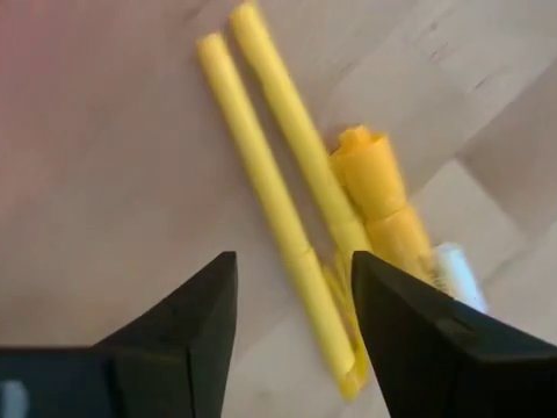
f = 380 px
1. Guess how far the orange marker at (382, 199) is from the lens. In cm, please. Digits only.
12
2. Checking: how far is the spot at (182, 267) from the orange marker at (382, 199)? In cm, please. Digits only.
7
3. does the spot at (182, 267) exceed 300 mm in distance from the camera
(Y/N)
N.
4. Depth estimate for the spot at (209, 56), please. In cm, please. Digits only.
11
